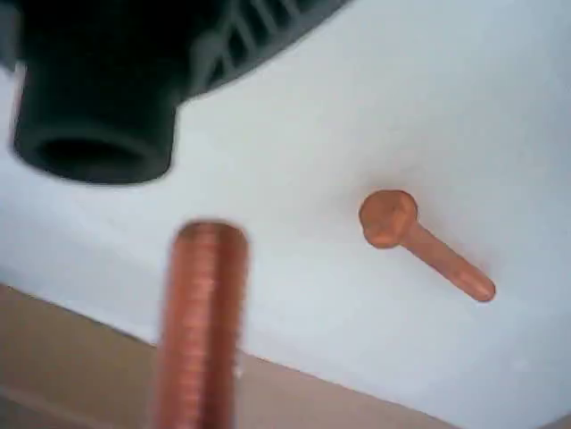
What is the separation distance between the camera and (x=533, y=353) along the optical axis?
0.304 metres

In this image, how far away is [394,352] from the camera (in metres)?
0.305

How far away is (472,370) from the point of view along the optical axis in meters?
0.301

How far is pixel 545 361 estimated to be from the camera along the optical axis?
0.302 metres

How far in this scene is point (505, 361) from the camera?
0.995 feet

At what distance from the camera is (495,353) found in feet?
1.005

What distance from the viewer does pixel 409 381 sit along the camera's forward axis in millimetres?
299

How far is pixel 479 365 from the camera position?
0.991 feet
